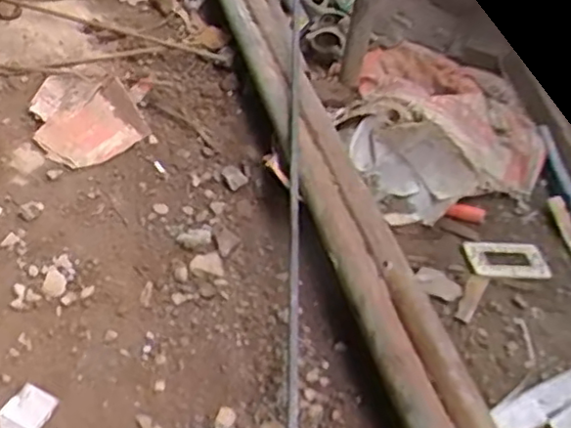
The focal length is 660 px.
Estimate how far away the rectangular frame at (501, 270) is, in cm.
99.5
